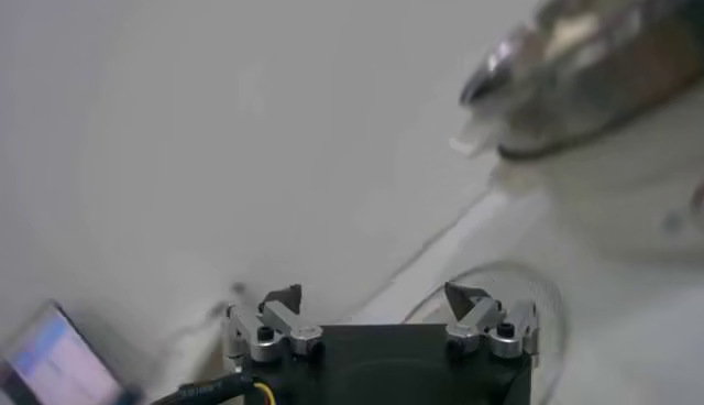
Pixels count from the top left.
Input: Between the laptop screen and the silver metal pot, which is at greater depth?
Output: laptop screen
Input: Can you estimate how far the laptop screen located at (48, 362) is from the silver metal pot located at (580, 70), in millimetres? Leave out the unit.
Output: 1032
